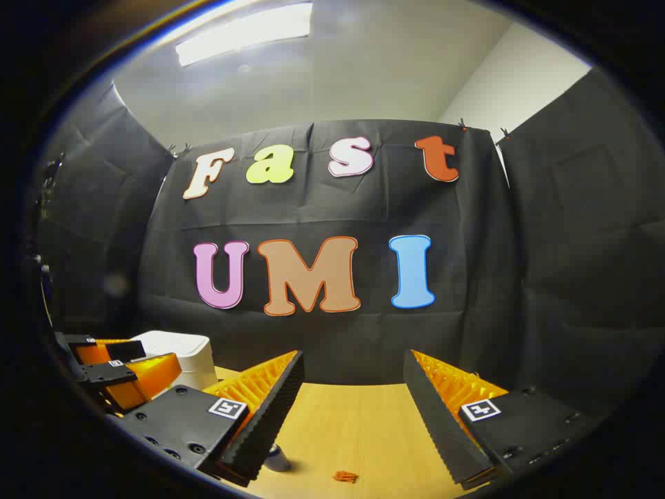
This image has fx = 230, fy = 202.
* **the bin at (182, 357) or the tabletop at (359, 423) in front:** The bin
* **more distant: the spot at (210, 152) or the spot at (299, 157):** The spot at (210, 152)
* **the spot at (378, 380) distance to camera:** 67.0 centimeters
